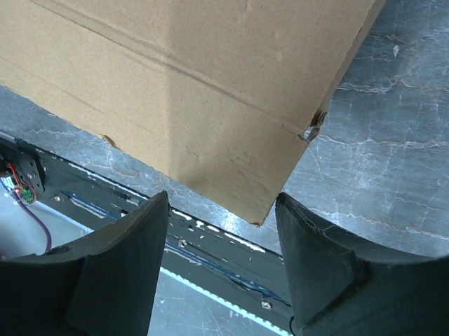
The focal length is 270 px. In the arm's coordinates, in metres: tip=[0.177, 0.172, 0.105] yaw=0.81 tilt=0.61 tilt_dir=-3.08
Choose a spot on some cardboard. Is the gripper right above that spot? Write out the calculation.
Cardboard: at (206, 89)
Going straight down, the gripper lands at: (221, 199)
Gap right in the picture ≈ -0.006 m
Gap up in the picture ≈ 0.060 m
Picture right, in the arm's axes = (cos(yaw), sin(yaw)) = (cos(0.81), sin(0.81)) = (0.689, 0.724)
Picture up, in the arm's axes = (-sin(yaw), cos(yaw)) = (-0.724, 0.689)
Move = gap right × picture right + gap up × picture up = -0.006 × (0.689, 0.724) + 0.060 × (-0.724, 0.689) = (-0.048, 0.037) m
Goal = tip + move = (0.177, 0.172) + (-0.048, 0.037) = (0.129, 0.209) m
Length of the move = √((-0.048)² + 0.037²) = 0.061 m
Lined up (within 0.02 m)? 0.061 ≥ 0.02, so no
